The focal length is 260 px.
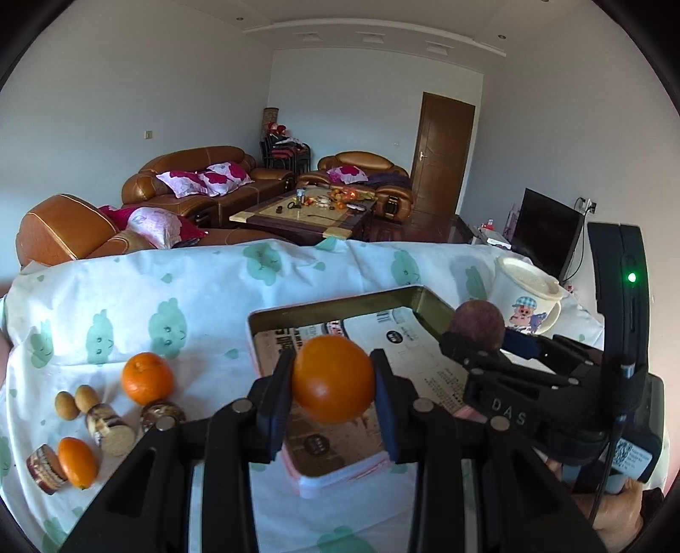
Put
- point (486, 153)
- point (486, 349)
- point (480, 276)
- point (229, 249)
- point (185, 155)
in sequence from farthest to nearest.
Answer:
point (486, 153) → point (185, 155) → point (480, 276) → point (229, 249) → point (486, 349)

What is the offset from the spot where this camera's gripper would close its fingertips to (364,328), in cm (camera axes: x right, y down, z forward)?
(3.4, 0.5, 14.7)

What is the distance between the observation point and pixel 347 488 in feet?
0.46

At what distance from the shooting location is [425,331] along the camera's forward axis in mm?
288

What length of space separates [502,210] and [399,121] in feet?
7.22

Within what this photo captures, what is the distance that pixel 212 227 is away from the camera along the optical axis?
199.8cm

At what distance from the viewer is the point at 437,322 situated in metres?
0.28

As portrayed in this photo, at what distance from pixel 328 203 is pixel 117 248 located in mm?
1532

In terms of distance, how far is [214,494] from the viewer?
0.04m

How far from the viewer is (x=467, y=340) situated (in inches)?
6.27

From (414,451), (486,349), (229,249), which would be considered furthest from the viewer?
(229,249)

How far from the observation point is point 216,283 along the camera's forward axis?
250 millimetres

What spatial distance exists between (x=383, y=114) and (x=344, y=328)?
4355 millimetres

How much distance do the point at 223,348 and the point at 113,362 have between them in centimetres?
12.6

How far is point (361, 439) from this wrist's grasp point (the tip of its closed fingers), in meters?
0.09

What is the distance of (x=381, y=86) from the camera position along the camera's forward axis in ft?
10.46

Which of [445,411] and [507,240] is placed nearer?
[445,411]

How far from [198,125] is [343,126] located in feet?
7.56

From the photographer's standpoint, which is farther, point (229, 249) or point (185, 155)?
point (185, 155)

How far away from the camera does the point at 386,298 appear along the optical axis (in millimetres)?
279

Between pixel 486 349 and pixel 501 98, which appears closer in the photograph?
pixel 486 349

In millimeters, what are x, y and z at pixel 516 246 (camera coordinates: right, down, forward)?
(1473, -360, 1686)

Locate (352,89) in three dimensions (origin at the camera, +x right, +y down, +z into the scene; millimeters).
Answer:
(325, -3278, 3286)

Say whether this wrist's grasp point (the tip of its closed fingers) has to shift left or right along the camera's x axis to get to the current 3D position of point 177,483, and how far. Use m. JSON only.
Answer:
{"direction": "left", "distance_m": 0.042}

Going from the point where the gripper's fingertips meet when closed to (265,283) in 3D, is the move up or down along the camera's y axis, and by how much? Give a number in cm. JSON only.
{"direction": "up", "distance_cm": 4.3}

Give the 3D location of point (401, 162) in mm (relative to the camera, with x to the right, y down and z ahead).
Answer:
(1133, -2103, 3781)

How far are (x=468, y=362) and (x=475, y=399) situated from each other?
0.04 metres
